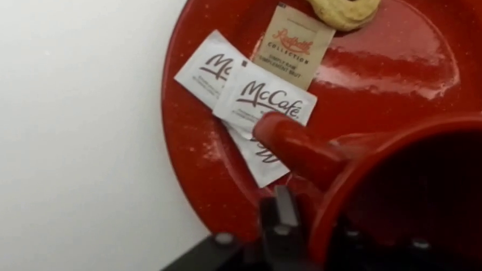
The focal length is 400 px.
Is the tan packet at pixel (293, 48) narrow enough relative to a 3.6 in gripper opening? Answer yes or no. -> yes
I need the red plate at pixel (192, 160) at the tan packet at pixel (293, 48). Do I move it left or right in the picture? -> right
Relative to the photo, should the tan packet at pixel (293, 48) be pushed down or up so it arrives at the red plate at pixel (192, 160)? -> down
